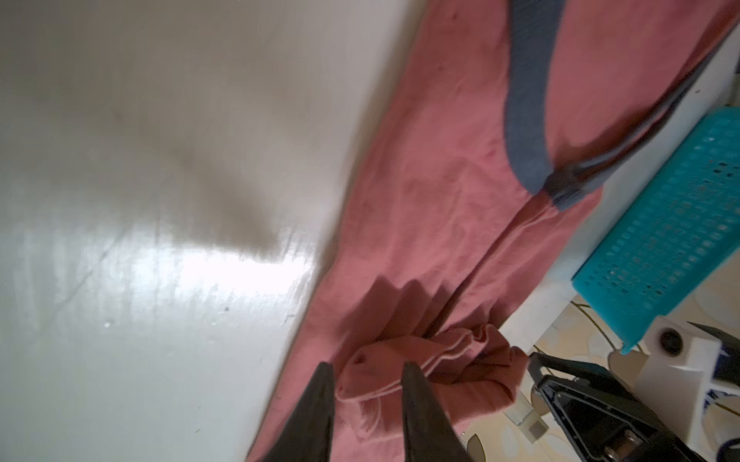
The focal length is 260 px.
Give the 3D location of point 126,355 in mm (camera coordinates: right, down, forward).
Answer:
(-88, 43, 93)

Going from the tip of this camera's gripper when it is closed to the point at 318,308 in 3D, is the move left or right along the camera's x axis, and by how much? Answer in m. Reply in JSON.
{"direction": "left", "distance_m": 0.024}

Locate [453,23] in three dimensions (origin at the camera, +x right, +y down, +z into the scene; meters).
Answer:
(0.027, -0.062, 0.083)

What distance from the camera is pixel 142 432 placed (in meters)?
0.116

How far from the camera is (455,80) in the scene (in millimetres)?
90

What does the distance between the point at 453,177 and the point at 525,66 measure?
46mm

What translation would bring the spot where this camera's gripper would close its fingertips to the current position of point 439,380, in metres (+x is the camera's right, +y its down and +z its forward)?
(0.059, 0.066, 0.119)

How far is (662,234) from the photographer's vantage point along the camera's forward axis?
0.345 meters

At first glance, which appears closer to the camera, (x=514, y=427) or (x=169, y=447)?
(x=169, y=447)

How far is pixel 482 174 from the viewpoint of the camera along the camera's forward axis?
121 mm

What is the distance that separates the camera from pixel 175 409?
0.119m

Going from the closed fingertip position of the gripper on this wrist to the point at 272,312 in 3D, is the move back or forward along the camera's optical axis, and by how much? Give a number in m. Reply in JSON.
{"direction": "forward", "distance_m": 0.024}

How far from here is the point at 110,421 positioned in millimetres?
105

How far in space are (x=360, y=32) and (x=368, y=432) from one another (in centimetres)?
18.6

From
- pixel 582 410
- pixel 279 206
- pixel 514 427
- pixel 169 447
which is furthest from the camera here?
pixel 514 427

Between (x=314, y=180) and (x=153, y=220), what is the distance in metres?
0.049

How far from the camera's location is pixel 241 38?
65 millimetres

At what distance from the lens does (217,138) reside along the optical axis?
0.073 meters

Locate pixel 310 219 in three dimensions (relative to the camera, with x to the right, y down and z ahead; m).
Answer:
(-0.023, -0.004, 0.103)

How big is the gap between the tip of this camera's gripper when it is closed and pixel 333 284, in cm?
4.0

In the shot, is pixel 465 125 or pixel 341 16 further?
pixel 465 125

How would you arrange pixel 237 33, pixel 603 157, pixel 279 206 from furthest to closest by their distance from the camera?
pixel 603 157 → pixel 279 206 → pixel 237 33

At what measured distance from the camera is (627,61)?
129 mm

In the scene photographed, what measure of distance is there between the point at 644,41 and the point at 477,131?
0.110 meters

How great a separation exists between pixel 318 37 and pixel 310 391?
9.6cm

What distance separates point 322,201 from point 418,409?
71 mm

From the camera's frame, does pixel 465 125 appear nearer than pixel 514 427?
Yes
